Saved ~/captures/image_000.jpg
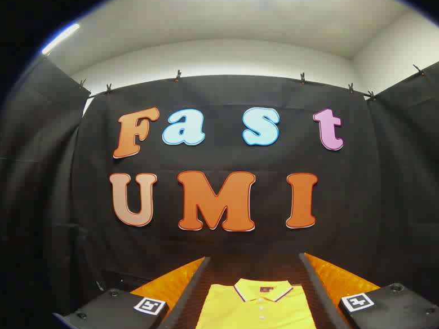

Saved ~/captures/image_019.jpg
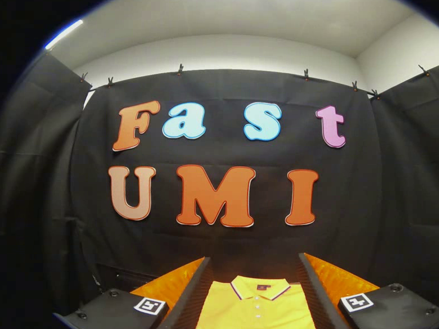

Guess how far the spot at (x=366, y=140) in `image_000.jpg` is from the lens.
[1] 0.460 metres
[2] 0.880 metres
[2] 0.880 metres
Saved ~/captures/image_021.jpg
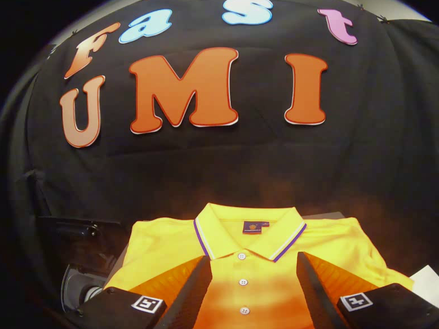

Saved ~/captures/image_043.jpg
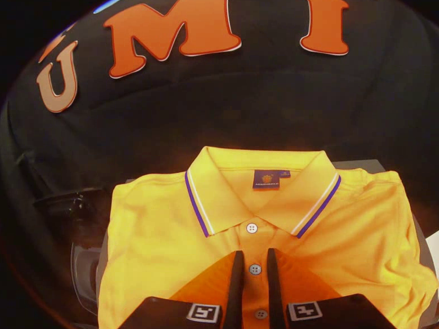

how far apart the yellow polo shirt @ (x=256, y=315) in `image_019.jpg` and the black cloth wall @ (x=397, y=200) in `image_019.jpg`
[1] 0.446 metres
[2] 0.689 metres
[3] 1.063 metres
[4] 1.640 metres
[3] 1.063 metres
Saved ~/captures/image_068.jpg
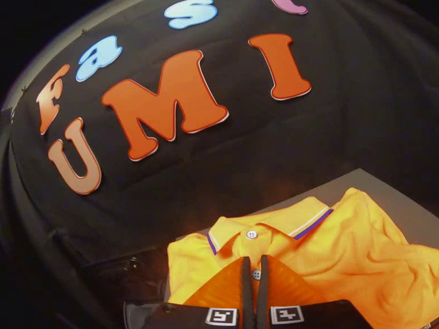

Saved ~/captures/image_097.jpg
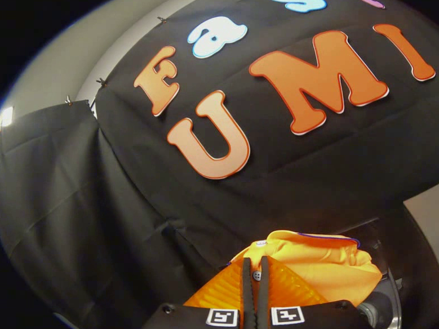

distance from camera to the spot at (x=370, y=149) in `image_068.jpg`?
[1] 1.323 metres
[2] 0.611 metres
[2] 0.611 metres
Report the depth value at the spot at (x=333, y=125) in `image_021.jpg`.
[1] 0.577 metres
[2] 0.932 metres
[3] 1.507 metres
[1] 0.577 metres
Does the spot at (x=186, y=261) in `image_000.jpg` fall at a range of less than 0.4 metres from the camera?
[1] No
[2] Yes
[1] No
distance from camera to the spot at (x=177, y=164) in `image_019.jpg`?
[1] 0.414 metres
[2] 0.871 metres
[2] 0.871 metres
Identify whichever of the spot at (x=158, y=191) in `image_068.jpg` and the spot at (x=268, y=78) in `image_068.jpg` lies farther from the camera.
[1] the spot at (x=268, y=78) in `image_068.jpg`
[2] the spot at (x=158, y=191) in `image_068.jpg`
[2] the spot at (x=158, y=191) in `image_068.jpg`
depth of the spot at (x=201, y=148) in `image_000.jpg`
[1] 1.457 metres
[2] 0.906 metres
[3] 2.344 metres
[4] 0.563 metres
[2] 0.906 metres
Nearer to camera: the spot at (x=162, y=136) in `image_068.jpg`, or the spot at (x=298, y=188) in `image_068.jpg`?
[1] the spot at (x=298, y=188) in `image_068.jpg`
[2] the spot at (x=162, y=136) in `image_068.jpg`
[2] the spot at (x=162, y=136) in `image_068.jpg`
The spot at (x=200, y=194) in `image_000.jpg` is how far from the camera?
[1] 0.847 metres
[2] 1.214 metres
[1] 0.847 metres
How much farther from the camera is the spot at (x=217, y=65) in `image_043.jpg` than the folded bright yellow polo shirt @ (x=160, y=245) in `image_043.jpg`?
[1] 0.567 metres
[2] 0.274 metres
[2] 0.274 metres
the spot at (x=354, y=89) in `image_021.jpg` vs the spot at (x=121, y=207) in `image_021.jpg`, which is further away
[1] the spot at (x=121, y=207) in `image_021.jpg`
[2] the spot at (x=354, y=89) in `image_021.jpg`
[1] the spot at (x=121, y=207) in `image_021.jpg`
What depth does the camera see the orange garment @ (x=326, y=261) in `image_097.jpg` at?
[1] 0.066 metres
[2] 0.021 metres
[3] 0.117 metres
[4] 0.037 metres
[3] 0.117 metres
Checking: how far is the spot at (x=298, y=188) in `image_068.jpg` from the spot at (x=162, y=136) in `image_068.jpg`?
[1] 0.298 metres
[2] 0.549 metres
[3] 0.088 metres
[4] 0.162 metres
[2] 0.549 metres
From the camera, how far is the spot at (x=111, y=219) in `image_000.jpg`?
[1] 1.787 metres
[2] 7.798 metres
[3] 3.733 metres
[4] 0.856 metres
[4] 0.856 metres
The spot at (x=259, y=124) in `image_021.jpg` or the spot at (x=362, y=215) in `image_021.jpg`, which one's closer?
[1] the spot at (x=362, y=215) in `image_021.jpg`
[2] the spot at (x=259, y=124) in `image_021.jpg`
[2] the spot at (x=259, y=124) in `image_021.jpg`
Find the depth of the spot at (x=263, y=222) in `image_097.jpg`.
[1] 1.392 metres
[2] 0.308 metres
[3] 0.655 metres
[3] 0.655 metres
